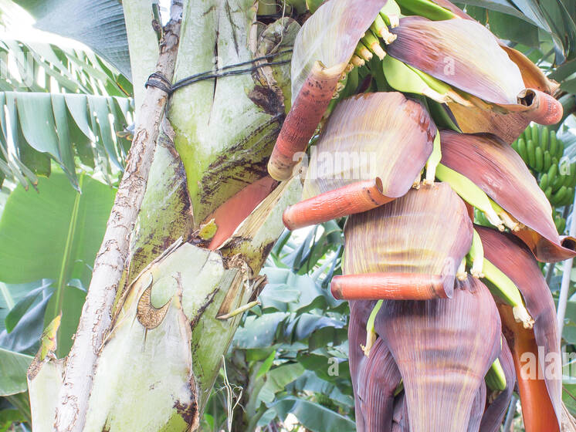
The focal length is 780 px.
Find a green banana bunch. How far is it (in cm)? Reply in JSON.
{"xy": [549, 167], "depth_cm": 247.3}
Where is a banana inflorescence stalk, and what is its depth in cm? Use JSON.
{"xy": [424, 231], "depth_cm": 77.1}
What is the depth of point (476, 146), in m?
0.850
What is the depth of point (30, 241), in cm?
207.9
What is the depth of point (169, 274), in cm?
95.0
